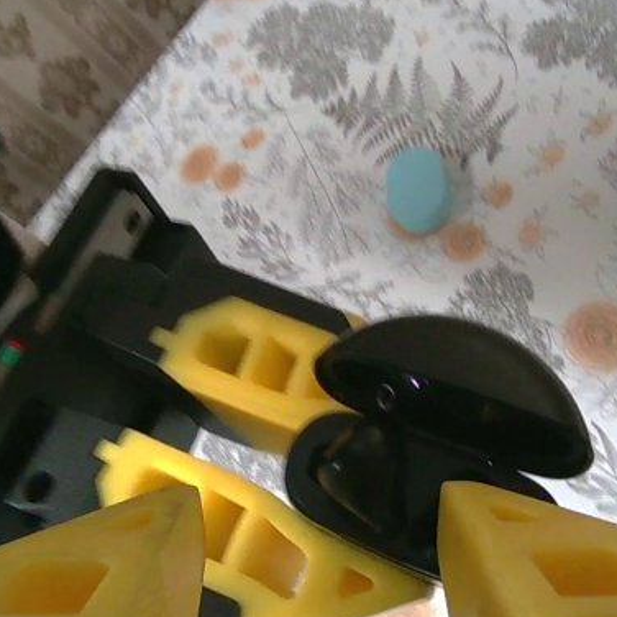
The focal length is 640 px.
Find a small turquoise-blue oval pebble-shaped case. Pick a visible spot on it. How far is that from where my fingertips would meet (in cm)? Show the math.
Where the fingertips would meet: at (321, 512), depth: about 9.3 cm
Small turquoise-blue oval pebble-shaped case: at (419, 192), depth: about 42.7 cm
Ahead = object depth - fingertip depth = 42.7 - 9.3 = 33.4 cm
Right of the fingertips: about 6.9 cm
Down from the fingertips: about -8.6 cm
Straight-line distance = sqrt(ahead^2 + right^2 + down^2) = sqrt(33.4^2 + 6.9^2 + (-8.6)^2) = 35.2 cm
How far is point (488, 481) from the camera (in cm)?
10.8
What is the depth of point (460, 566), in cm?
8.1
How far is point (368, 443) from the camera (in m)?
0.109
